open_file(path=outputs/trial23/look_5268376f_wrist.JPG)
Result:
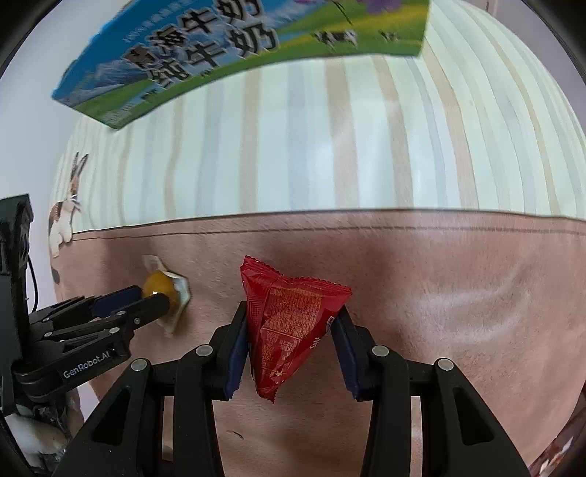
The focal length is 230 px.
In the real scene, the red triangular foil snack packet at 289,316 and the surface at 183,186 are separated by 170 millimeters, point to point.
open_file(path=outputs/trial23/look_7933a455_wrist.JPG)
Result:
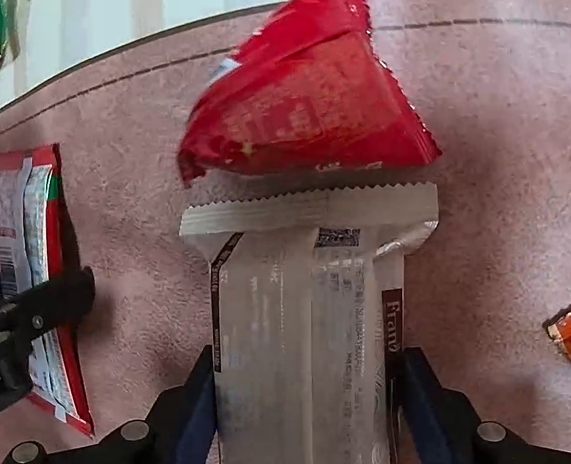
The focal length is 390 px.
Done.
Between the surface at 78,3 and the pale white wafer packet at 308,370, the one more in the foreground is the pale white wafer packet at 308,370.
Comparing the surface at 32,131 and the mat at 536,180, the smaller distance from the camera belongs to the mat at 536,180.
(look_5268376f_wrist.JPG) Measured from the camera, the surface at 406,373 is 60 millimeters away.
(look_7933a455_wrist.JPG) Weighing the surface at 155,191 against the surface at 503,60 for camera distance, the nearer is the surface at 503,60.
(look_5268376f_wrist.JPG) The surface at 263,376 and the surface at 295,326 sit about 28 millimeters from each other.
